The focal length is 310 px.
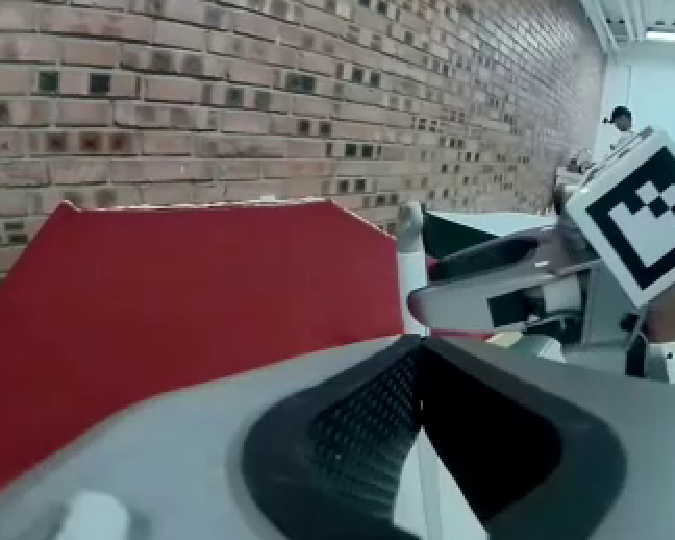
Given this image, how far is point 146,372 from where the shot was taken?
10.30 inches

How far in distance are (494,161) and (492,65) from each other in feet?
1.727

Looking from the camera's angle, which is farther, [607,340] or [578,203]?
[607,340]

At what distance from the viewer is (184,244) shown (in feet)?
1.606

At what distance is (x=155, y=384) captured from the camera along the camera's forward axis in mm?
252

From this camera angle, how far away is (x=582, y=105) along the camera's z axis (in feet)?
7.390

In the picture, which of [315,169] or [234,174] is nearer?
[234,174]

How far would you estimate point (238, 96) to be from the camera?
26.61 inches

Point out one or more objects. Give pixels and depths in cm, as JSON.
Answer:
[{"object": "handle", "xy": [411, 263], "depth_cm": 21.8}]

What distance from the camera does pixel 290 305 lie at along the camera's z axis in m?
0.378

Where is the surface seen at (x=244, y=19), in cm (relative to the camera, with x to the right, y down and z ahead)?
(-24.7, -55.3, 58.8)

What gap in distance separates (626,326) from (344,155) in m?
0.891

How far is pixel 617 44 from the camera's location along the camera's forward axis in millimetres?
2212

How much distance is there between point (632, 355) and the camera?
145mm

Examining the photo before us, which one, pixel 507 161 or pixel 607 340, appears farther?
pixel 507 161

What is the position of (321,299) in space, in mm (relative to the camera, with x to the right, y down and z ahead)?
(-19, 35, 392)

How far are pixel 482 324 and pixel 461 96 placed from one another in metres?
1.280

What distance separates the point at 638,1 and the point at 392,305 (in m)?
3.705
